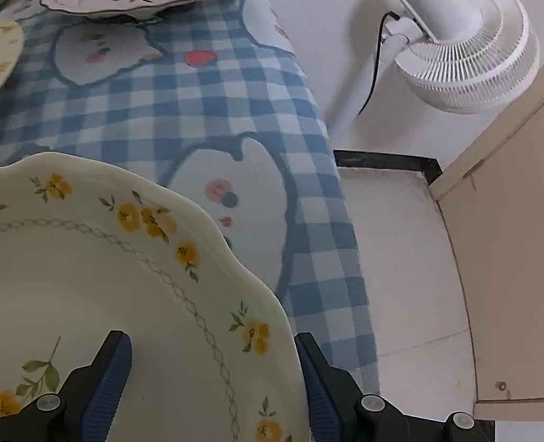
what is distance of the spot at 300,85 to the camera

8.4 inches

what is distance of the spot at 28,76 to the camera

6.9 inches

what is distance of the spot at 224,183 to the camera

6.5 inches

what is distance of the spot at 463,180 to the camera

40.8 inches

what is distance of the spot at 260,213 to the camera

6.4 inches

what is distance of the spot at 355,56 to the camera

26.6 inches

